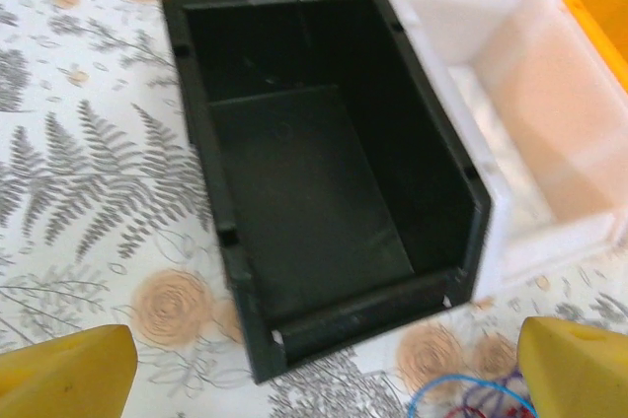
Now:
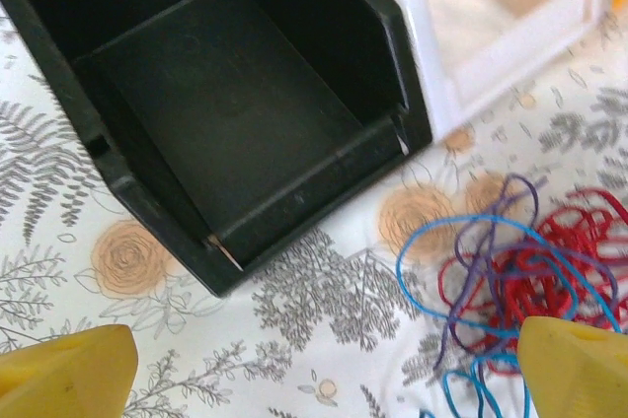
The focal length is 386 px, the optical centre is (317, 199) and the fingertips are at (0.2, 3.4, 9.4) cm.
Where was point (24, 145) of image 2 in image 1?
[106, 165]
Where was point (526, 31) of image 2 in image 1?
[565, 237]
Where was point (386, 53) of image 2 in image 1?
[465, 228]
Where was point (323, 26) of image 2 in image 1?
[411, 173]
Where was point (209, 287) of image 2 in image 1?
[256, 376]
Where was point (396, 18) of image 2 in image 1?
[486, 207]
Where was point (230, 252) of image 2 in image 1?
[285, 350]
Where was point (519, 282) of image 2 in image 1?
out of view
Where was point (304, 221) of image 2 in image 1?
[350, 338]
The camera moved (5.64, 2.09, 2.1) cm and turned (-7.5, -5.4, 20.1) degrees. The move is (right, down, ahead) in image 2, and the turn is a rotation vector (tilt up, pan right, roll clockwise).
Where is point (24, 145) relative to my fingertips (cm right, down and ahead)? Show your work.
Match in image 1: (106, 165)
Lens distortion: small
Corrected for the turn = (106, 165) rotated by (7.5, 5.4, -20.1) degrees = (142, 183)
Shift in x = 142 - 24 = 118 px
Pixels from centre = 142 - 317 = -175 px
Depth = (focal length * move right - pixels from centre * move ahead) / shift = (386 * 5.64 - (-175) * 2.1) / 118 = (2177.04 - (-367.5)) / 118 = 2544.54 / 118 = 21.6 cm
Right of the camera: about -16.6 cm
Down from the camera: about -3.1 cm
Offset = (right, down, depth) - fingertips = (-16.6, -3.1, 21.6) - (0.2, 3.4, 9.4) = (-16.8, -6.5, 12.2) cm
Would the fingertips close on that exact spot? no
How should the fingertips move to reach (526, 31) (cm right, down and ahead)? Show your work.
Match in image 1: (565, 237)
Lens distortion: small
Corrected for the turn = (565, 237) rotated by (7.5, 5.4, -20.1) degrees = (611, 87)
Shift in x = 611 - 526 = 85 px
Pixels from centre = 611 - 317 = 294 px
Depth = (focal length * move right - pixels from centre * move ahead) / shift = (386 * 5.64 - 294 * 2.1) / 85 = (2177.04 - 617.4) / 85 = 1559.64 / 85 = 18.3 cm
Right of the camera: about 10.0 cm
Down from the camera: about -8.2 cm
Offset = (right, down, depth) - fingertips = (10.0, -8.2, 18.3) - (0.2, 3.4, 9.4) = (9.8, -11.6, 8.9) cm
Would the fingertips close on that exact spot? no
